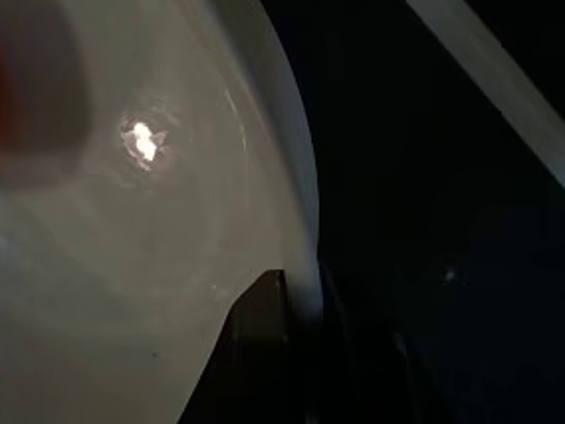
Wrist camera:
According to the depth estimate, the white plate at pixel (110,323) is 15.9 cm from the camera.
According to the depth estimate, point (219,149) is 13.2 cm from the camera.
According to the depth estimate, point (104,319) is 16.0 cm from the camera.
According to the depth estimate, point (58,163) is 15.7 cm from the camera.
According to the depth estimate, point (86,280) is 16.1 cm from the camera.
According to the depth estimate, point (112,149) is 14.8 cm from the camera.
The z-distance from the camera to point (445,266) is 38.3 cm.
